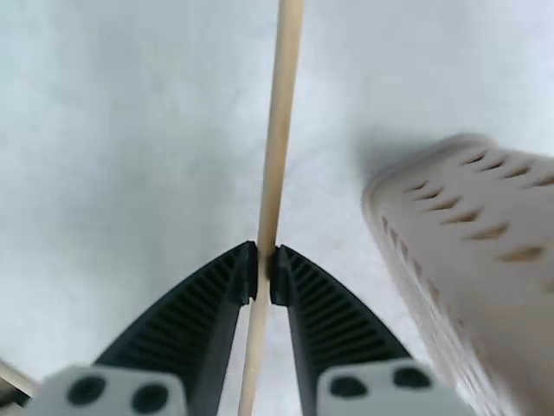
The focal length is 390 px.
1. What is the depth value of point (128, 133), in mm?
Approximately 187 mm.
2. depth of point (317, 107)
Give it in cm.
Around 18.2 cm.
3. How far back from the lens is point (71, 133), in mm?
That's 187 mm.
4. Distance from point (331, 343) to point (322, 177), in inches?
~4.3 in
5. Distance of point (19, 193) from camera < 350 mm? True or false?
true
